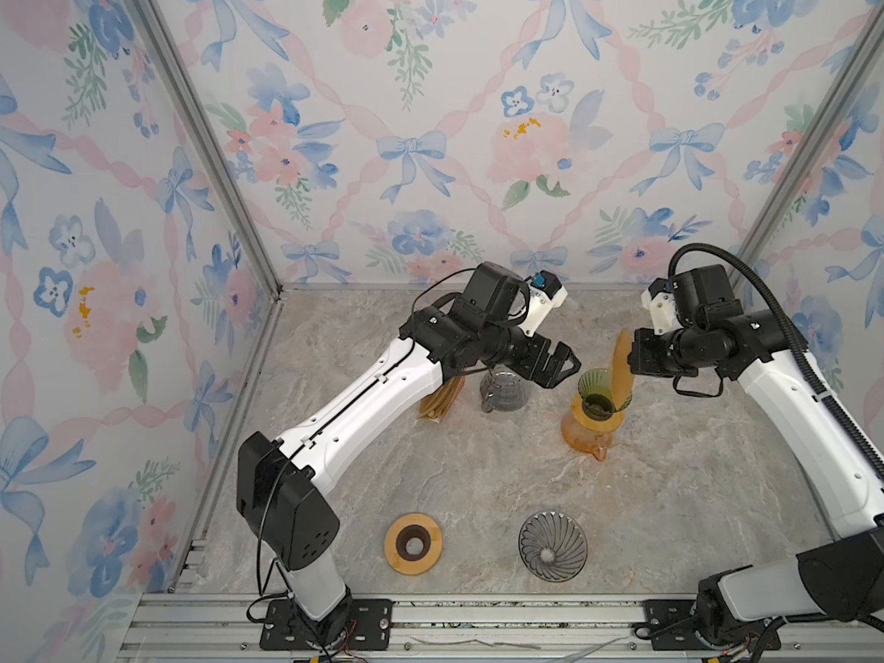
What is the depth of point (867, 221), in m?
0.848
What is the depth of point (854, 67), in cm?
84.1
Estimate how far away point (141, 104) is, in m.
0.798
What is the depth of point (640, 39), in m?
0.848
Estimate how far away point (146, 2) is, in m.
0.760
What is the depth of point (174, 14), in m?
0.800
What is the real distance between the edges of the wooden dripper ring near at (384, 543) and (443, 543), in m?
0.102
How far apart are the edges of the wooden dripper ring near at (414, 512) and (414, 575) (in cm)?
10.1
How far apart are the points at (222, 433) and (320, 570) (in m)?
0.581
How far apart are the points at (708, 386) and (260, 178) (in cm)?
108.9
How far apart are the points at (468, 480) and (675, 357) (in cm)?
46.4
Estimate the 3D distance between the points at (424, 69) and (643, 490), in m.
0.892
